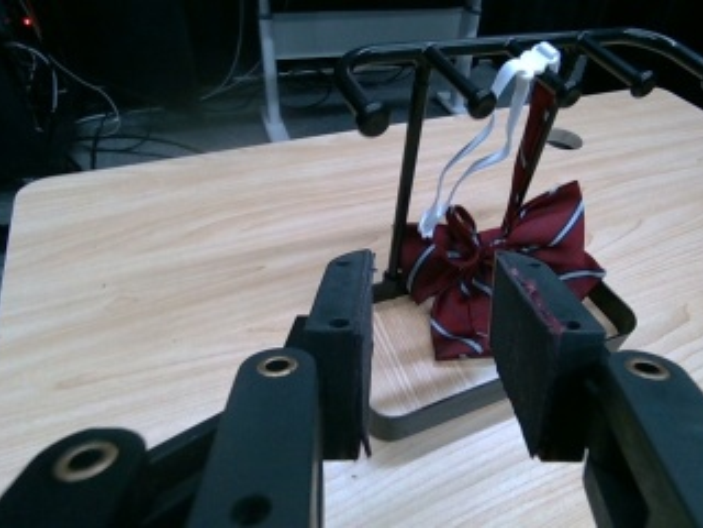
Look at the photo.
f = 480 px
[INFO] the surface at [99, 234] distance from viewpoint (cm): 40
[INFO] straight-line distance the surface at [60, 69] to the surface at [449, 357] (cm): 183
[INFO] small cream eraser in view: No.
